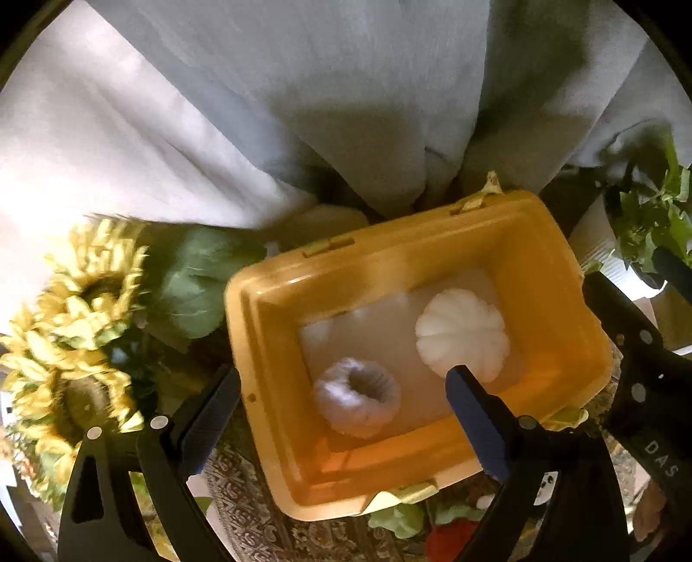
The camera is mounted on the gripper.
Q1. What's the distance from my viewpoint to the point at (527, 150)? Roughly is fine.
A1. Looks like 15 centimeters.

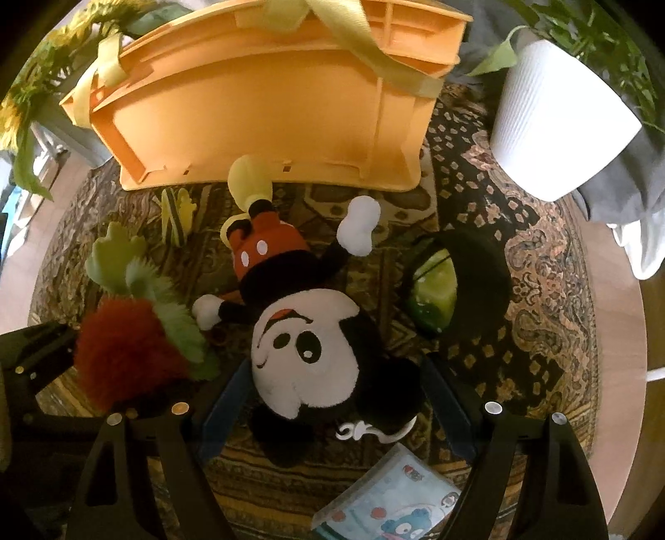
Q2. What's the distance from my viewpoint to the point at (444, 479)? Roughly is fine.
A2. Looks like 9 centimeters.

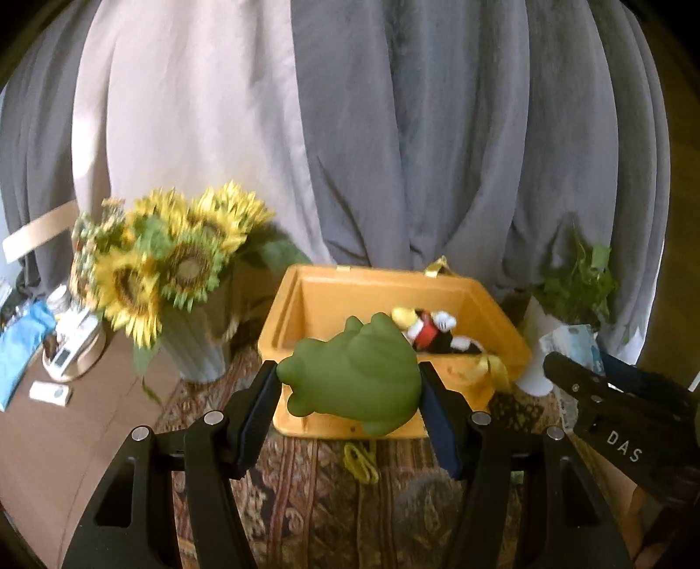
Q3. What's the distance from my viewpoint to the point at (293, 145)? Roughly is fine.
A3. Looks like 38 centimeters.

